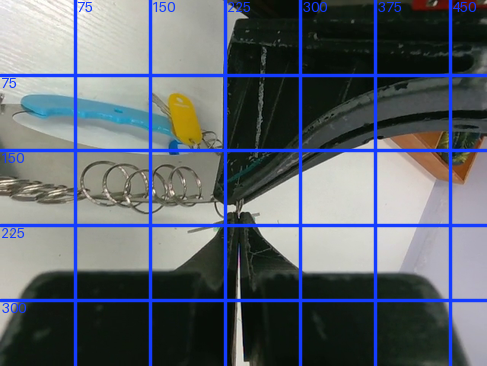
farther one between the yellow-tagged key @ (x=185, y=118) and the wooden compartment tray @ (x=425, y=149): the wooden compartment tray
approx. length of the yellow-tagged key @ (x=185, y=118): 5cm
